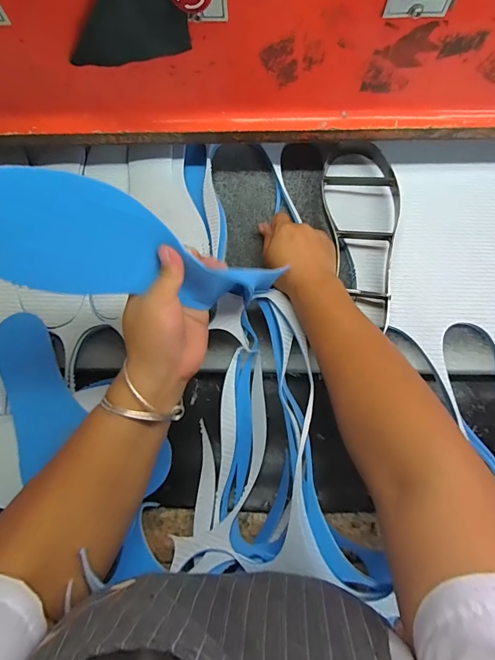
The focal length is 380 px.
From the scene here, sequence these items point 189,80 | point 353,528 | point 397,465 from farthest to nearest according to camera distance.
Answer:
1. point 353,528
2. point 189,80
3. point 397,465

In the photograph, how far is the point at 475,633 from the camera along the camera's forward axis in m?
0.202

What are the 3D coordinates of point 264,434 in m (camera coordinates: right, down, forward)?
(0.019, 0.110, 0.450)

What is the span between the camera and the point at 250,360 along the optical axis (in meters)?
0.457

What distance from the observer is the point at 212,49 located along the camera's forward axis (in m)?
0.350

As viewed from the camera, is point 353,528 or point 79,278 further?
point 353,528

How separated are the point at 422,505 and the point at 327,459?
0.641 ft

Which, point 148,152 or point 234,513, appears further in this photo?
point 148,152

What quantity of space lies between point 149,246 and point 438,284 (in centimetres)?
35.5

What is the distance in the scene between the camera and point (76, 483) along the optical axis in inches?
12.51

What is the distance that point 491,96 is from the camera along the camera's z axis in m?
0.403

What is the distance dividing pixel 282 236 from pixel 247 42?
20.8cm

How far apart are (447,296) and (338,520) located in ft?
0.930

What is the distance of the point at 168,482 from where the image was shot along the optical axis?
1.495 ft

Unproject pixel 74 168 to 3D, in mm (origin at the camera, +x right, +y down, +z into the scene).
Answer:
(-243, -230, 495)

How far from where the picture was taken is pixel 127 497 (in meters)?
0.336

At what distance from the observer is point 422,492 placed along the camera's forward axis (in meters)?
0.271

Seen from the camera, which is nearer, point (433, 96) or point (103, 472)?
point (103, 472)

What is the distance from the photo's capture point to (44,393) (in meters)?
0.458

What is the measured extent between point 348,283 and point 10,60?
46.2 cm

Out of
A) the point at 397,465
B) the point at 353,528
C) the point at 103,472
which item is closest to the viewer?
the point at 397,465

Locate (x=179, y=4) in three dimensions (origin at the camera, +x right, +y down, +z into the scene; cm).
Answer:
(-5.9, -28.5, 28.2)

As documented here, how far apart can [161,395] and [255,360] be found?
14.9 centimetres
